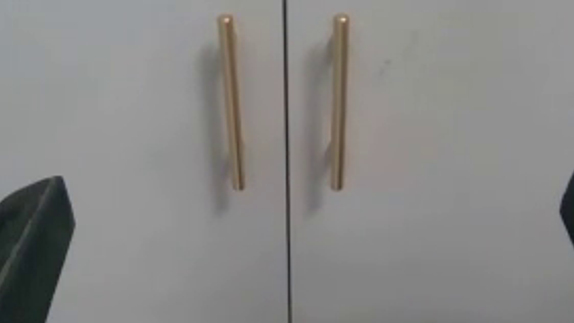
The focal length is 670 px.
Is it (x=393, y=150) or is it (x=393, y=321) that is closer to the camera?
(x=393, y=150)

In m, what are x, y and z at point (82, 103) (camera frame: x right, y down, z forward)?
(-0.159, -0.044, 0.522)

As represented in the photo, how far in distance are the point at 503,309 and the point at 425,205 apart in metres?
0.162

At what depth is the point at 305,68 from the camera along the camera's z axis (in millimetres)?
509

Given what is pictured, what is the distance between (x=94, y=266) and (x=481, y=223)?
13.94 inches

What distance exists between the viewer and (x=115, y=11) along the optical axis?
482mm

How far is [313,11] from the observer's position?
0.483 metres

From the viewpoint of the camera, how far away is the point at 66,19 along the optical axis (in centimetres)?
48.4

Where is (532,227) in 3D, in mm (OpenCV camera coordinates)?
(217, 60, 594)

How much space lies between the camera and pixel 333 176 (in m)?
0.528

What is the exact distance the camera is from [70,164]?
553mm

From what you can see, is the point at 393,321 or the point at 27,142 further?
the point at 393,321

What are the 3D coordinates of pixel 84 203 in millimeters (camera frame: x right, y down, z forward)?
(-175, 37, 574)

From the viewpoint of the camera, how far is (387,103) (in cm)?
52.4

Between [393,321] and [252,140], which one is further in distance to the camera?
[393,321]

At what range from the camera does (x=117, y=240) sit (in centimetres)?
59.9

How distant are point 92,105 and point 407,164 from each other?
0.256 m

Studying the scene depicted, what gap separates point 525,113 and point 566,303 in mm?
230

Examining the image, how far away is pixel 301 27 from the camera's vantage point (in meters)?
0.490

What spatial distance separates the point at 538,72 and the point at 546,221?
14.8cm

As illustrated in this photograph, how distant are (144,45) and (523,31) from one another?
0.274m
